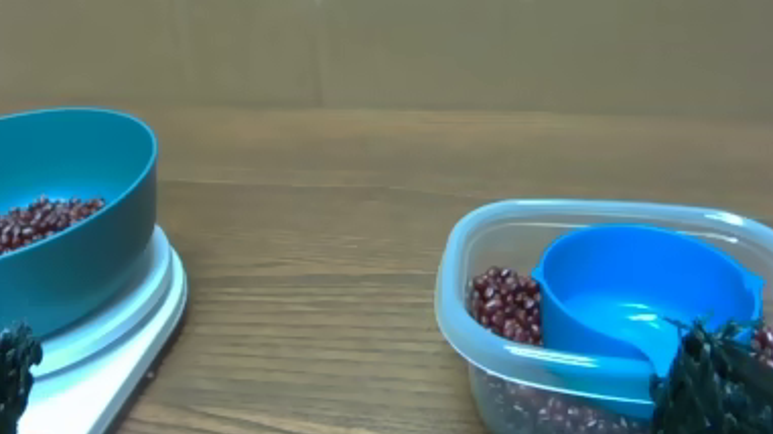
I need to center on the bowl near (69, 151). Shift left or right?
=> left
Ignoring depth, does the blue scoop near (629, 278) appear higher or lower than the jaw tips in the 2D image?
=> higher
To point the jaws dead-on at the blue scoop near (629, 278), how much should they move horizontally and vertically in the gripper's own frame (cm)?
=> 13 centimeters to the right, then 13 centimeters down
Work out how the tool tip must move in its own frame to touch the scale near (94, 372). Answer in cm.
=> 13 centimeters to the left, then 17 centimeters down, then 17 centimeters forward
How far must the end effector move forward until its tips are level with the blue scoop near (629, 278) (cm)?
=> about 19 centimeters
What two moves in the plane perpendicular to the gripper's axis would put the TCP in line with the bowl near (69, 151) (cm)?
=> 18 centimeters to the left, then 12 centimeters down
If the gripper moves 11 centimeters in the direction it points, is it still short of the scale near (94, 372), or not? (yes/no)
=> yes
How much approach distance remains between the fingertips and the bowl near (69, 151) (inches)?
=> about 12 inches
